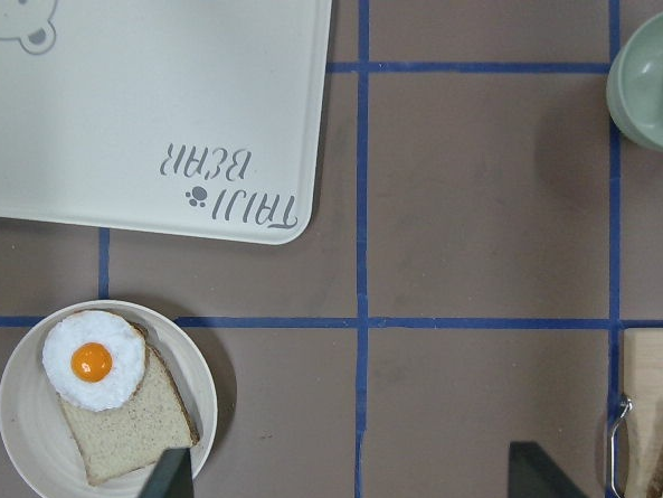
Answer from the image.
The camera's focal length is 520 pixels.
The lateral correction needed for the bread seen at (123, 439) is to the left.
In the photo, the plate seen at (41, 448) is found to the left of the gripper.
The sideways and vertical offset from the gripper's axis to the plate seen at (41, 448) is 261 mm left and 144 mm down.
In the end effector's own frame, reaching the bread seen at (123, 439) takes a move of 181 mm left, 131 mm down and 300 mm forward.
